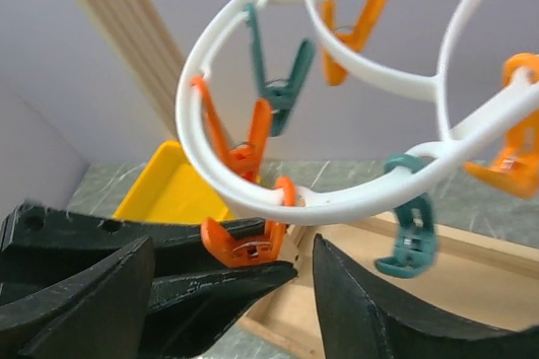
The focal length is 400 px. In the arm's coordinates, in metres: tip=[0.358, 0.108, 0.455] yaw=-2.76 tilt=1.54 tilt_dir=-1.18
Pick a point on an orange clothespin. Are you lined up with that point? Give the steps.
Orange clothespin: at (256, 249)
Where the gripper would land if lowered vertically: (259, 278)
Offset right in the image ~ -0.001 m
Offset up in the image ~ 0.013 m
Image right, in the arm's axes = (cos(yaw), sin(yaw)) = (cos(-2.76), sin(-2.76)) = (-0.928, -0.372)
Image up, in the arm's axes = (-sin(yaw), cos(yaw)) = (0.372, -0.928)
Move = offset right * image right + offset up * image up = -0.001 * (-0.928, -0.372) + 0.013 * (0.372, -0.928) = (0.006, -0.012) m
Goal = tip + move = (0.358, 0.108) + (0.006, -0.012) = (0.364, 0.096) m
Length of the move = sqrt(0.006**2 + (-0.012)**2) = 0.013 m
Lined up (within 0.02 m)? 0.013 < 0.02, so yes
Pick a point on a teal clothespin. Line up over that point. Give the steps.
Teal clothespin: at (281, 92)
Where the gripper would land if lowered vertically: (259, 278)
Offset right in the image ~ 0.023 m
Offset up in the image ~ 0.084 m
Image right, in the arm's axes = (cos(yaw), sin(yaw)) = (cos(-2.76), sin(-2.76)) = (-0.928, -0.372)
Image up, in the arm's axes = (-sin(yaw), cos(yaw)) = (0.372, -0.928)
Move = offset right * image right + offset up * image up = 0.023 * (-0.928, -0.372) + 0.084 * (0.372, -0.928) = (0.010, -0.087) m
Goal = tip + move = (0.358, 0.108) + (0.010, -0.087) = (0.368, 0.021) m
Length of the move = sqrt(0.010**2 + (-0.087)**2) = 0.088 m
Lined up to begin with (within 0.02 m)? 0.088 >= 0.02, so no
